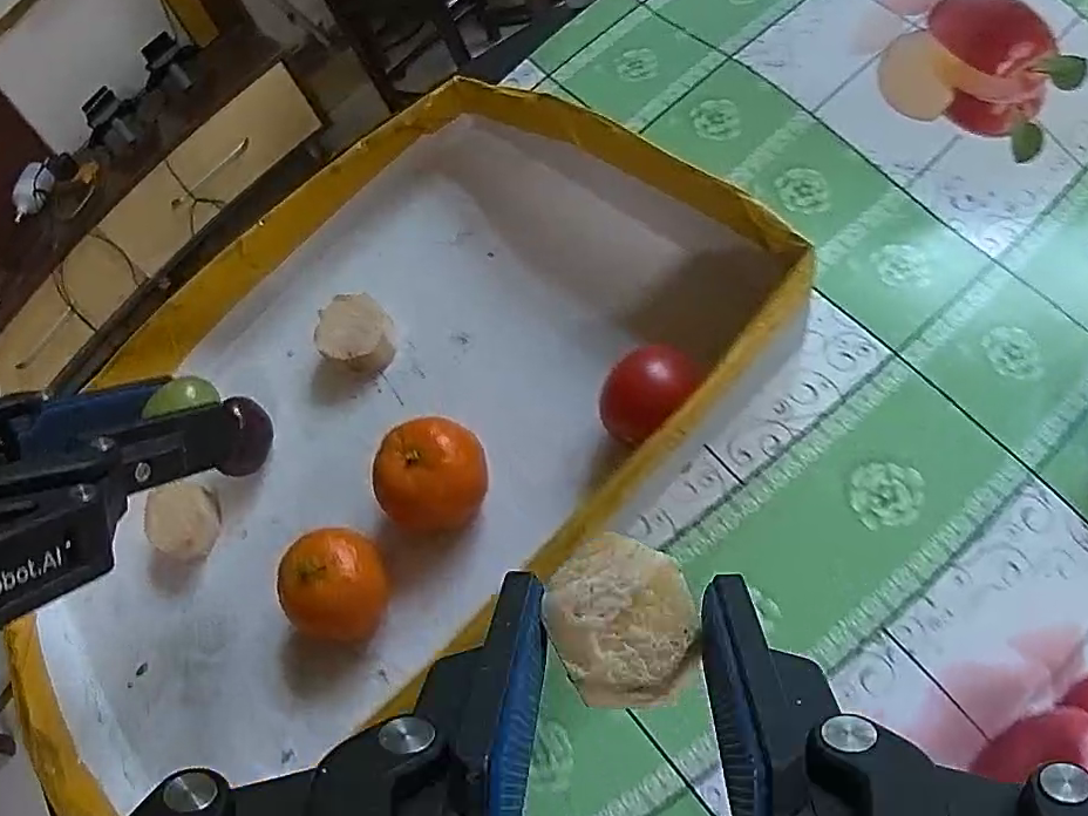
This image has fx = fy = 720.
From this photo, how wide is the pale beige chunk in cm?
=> I'd estimate 2.4cm.
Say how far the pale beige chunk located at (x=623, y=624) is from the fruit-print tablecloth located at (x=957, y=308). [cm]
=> Looks like 18.0cm.
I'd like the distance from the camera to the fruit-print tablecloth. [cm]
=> 22.8cm, roughly.
